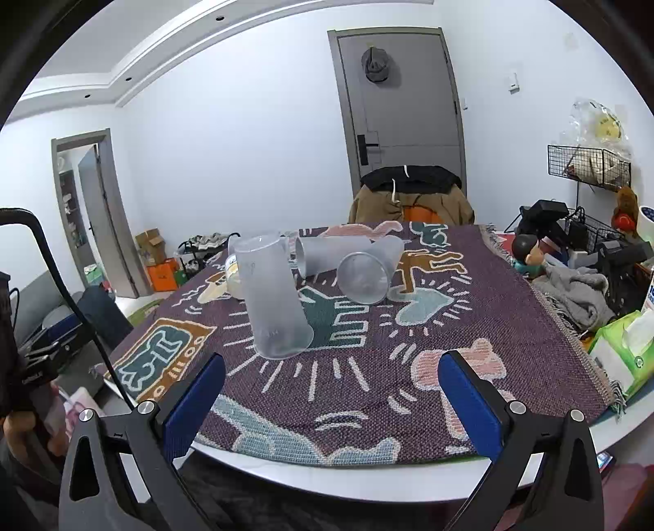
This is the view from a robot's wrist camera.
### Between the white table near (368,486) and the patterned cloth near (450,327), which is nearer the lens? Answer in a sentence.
Depth-wise, of the patterned cloth near (450,327) and the white table near (368,486), the nearer is the white table.

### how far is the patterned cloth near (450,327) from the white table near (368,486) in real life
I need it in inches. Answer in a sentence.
The direct distance between the white table near (368,486) and the patterned cloth near (450,327) works out to 8.9 in.

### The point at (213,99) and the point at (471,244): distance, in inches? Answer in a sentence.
The Euclidean distance from the point at (213,99) to the point at (471,244) measures 88.6 in.

